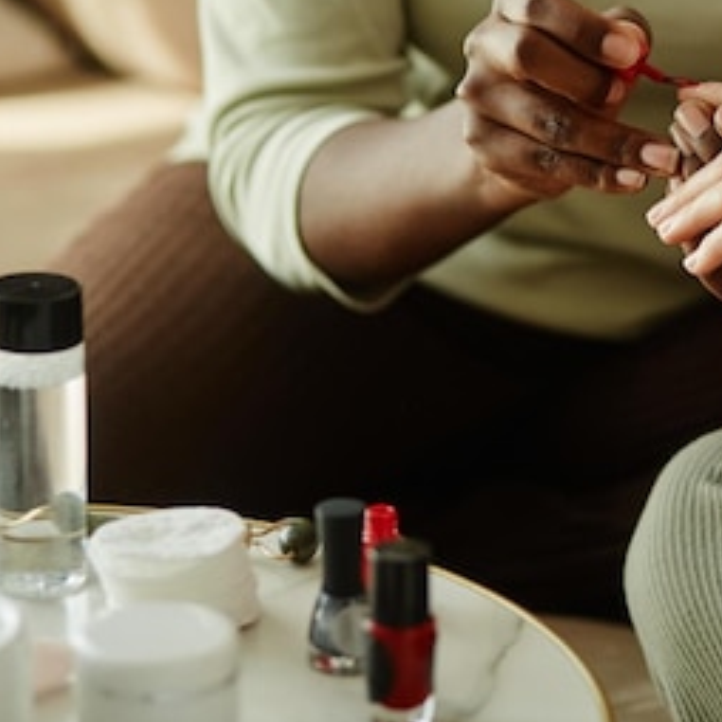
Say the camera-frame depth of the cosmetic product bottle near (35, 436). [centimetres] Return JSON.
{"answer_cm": 188}
